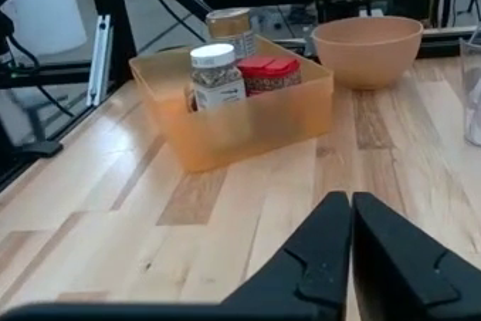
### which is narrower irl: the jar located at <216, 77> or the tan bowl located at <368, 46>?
The jar

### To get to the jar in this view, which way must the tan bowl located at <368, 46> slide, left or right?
Left

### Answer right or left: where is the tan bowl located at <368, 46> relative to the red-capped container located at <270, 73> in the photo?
Right

